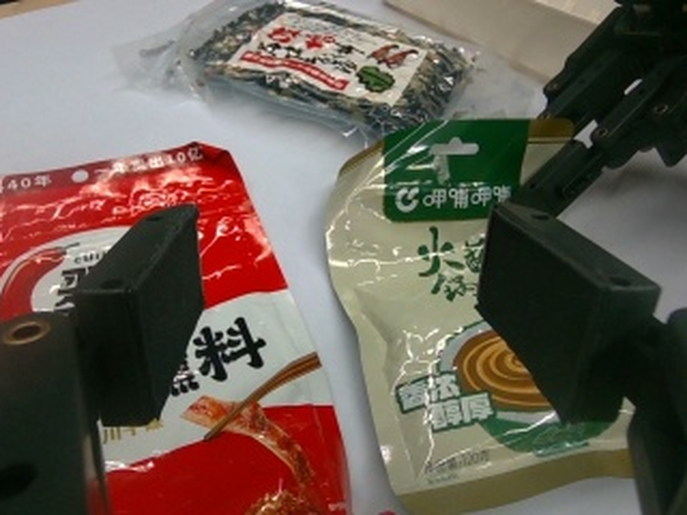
* **3D dist the seaweed bag near (329, 54) to the spot at (241, 222):** 16.3 cm
* **distance the spot at (147, 256) to the spot at (250, 307):** 11.8 cm
* **the seaweed bag near (329, 54) camera distance:** 32.8 cm
* **the spot at (172, 189) distance from the spot at (477, 149):** 15.5 cm
* **Euclidean the spot at (71, 249)–the spot at (539, 361):** 19.8 cm
* **the spot at (250, 307) camera distance:** 19.8 cm
* **the spot at (241, 222) depth estimate:** 23.3 cm
